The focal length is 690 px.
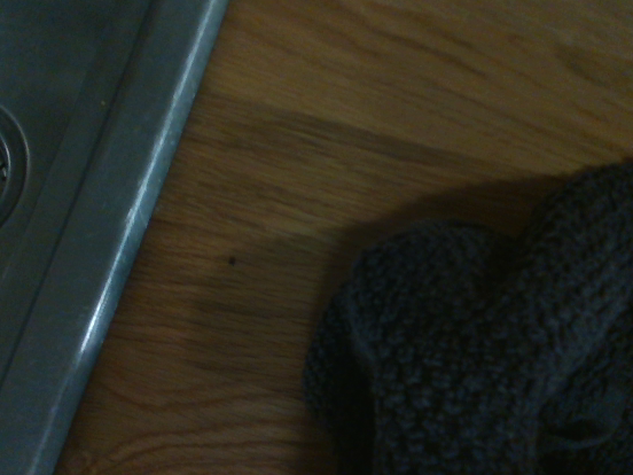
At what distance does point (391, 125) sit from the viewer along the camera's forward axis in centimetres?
25.3

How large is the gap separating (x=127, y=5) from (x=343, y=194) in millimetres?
108

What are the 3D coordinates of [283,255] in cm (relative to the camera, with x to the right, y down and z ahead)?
(-1.2, 0.6, 24.7)

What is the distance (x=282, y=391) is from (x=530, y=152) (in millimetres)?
120

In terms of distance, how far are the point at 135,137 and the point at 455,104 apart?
0.115 m

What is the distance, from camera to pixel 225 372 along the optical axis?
24.1 centimetres

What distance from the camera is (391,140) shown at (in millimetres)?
252

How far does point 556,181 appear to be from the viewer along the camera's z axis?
0.243m

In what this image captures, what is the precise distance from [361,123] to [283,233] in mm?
49

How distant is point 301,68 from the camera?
0.854ft

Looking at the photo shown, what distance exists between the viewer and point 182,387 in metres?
0.241

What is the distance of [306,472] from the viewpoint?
0.233 metres

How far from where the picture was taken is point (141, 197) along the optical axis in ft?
0.799

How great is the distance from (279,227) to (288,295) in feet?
0.081

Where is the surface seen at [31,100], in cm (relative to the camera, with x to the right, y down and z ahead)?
(-10.7, -5.1, 26.2)

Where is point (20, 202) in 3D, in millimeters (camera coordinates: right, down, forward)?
(-109, -13, 256)

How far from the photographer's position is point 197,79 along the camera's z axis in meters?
0.257
